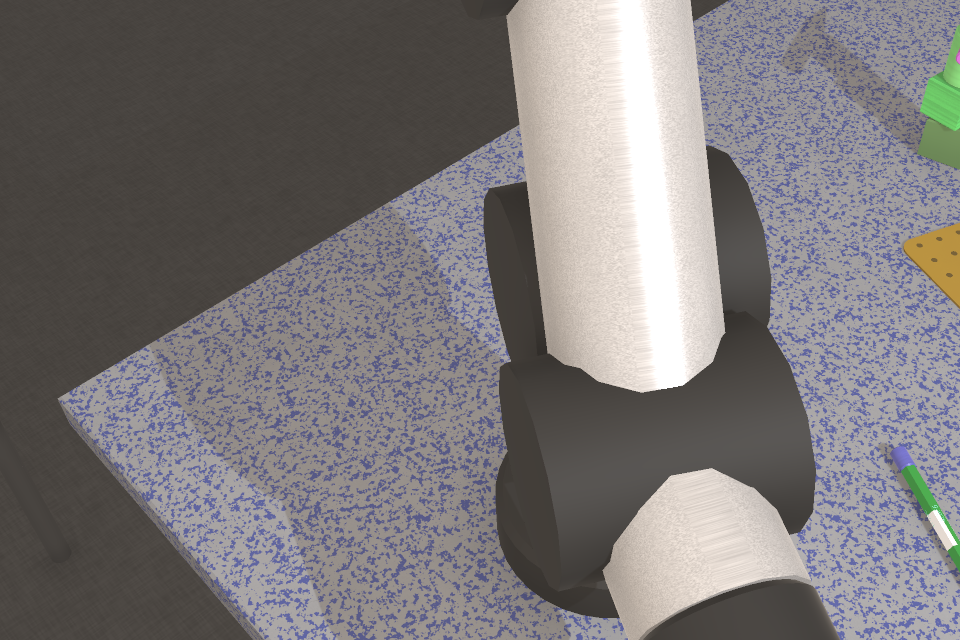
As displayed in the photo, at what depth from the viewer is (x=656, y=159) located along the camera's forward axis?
39.6cm

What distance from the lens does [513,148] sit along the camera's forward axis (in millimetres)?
841

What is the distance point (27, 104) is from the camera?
235.8cm

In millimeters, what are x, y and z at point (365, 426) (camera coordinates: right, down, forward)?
(-66, 62, 666)

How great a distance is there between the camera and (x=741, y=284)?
0.442 meters

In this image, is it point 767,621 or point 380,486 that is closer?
point 767,621

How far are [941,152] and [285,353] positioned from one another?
18.52 inches

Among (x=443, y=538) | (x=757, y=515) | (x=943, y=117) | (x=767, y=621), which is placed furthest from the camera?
(x=943, y=117)

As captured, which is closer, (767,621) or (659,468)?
(767,621)

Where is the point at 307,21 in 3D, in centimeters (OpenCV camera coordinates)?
(-37.9, -65.6, 253.0)

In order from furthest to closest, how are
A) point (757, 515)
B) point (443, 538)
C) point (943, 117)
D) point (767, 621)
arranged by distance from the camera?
point (943, 117) → point (443, 538) → point (757, 515) → point (767, 621)

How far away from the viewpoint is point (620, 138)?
15.50 inches

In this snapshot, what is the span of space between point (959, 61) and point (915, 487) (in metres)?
0.281

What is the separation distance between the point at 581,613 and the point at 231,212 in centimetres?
163.5

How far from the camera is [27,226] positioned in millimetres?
2089

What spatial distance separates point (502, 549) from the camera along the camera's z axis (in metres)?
0.598

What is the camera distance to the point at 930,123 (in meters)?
0.792

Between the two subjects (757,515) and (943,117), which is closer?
(757,515)

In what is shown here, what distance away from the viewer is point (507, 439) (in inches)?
18.44

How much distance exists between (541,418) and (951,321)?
1.332 ft

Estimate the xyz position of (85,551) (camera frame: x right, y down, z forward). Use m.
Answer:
(-0.547, 0.321, 1.597)

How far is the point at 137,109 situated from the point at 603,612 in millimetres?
1998

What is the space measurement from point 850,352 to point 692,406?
32.3 cm
